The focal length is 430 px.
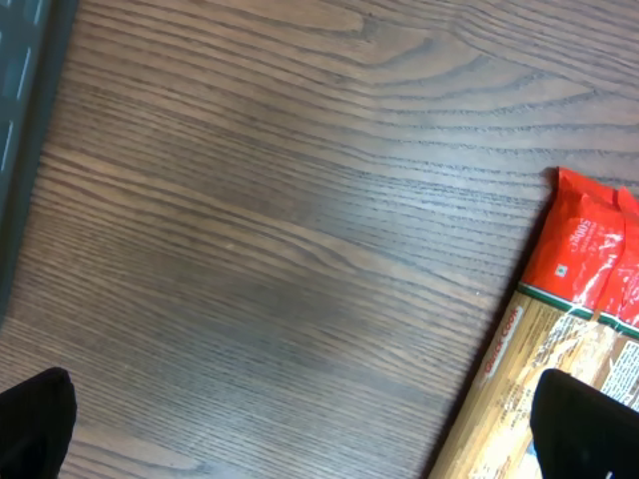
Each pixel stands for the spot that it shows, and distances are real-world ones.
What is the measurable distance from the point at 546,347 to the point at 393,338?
0.264ft

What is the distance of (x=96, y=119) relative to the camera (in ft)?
0.82

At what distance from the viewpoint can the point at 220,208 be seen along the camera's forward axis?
255 mm

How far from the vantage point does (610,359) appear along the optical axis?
0.742 ft

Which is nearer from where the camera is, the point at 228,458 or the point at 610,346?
the point at 610,346

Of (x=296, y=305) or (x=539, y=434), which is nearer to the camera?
(x=539, y=434)

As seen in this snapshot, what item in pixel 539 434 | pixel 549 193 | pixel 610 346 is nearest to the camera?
pixel 539 434

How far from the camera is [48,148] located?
253 mm

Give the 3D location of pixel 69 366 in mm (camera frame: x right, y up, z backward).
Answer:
(-160, -81, -267)

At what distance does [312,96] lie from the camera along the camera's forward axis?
9.76 inches

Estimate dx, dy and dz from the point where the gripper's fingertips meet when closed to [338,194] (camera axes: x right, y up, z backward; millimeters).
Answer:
(17, 60, -158)

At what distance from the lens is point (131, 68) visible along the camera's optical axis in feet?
0.81

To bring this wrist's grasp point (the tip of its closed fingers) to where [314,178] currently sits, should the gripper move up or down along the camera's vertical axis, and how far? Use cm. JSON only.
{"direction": "up", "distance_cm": 6.9}

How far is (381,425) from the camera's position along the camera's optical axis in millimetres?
266

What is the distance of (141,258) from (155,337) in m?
0.05

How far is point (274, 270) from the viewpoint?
10.15 inches

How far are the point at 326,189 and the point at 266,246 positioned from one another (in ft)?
0.16

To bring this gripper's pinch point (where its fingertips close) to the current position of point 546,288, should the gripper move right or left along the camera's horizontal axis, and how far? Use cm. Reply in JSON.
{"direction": "right", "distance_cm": 12.5}

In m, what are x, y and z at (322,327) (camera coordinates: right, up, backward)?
(0.002, -0.053, -0.261)

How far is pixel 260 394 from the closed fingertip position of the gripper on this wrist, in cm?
18.4

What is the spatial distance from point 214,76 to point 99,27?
75 mm

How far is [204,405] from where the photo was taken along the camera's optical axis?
267 millimetres

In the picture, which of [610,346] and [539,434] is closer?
[539,434]

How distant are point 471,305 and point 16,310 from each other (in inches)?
11.11

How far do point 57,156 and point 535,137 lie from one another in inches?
11.04

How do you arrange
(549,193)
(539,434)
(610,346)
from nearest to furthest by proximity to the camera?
1. (539,434)
2. (610,346)
3. (549,193)

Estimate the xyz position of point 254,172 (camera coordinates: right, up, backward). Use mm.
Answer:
(-38, 39, -253)
